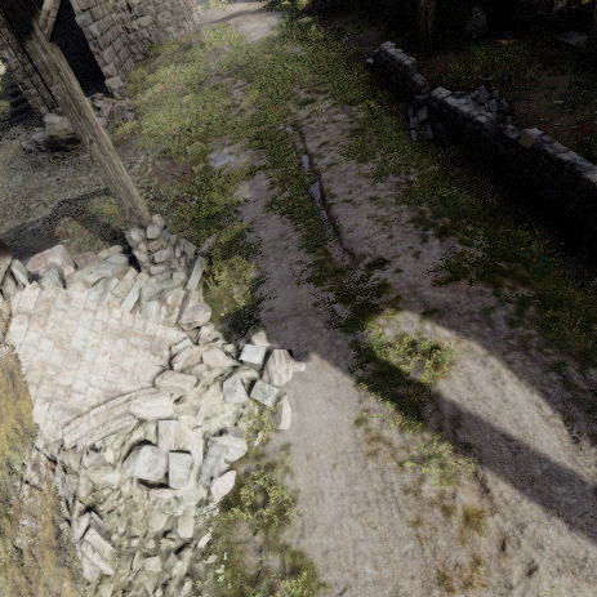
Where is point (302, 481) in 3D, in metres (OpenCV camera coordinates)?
(0.03, 1.89, 4.26)

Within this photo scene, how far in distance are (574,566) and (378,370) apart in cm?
234

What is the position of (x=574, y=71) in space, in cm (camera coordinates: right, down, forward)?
(549, -455, 876)

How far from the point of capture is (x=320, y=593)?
3587mm

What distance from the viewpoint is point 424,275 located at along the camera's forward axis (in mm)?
5869

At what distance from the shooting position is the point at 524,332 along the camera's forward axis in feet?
16.0

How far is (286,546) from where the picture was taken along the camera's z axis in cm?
392

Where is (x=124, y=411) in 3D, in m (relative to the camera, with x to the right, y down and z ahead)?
(-2.17, 1.41, 4.96)

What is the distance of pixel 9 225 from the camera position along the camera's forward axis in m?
11.0

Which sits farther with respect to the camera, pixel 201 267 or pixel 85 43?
pixel 85 43

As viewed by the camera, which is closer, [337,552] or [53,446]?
[337,552]

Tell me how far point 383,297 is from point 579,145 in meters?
4.46

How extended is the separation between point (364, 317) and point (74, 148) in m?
12.6

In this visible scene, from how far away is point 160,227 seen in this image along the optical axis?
655 centimetres

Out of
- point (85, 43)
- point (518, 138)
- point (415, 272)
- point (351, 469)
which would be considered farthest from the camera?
point (85, 43)

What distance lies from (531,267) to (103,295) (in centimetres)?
628

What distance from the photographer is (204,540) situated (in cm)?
424

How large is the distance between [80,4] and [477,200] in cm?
1490

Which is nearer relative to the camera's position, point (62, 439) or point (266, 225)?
point (62, 439)

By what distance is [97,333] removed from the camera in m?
5.18

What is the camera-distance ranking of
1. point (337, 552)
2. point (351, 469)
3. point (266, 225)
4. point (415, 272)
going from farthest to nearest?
1. point (266, 225)
2. point (415, 272)
3. point (351, 469)
4. point (337, 552)

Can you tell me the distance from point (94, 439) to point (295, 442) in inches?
96.7

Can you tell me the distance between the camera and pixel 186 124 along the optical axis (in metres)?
12.1
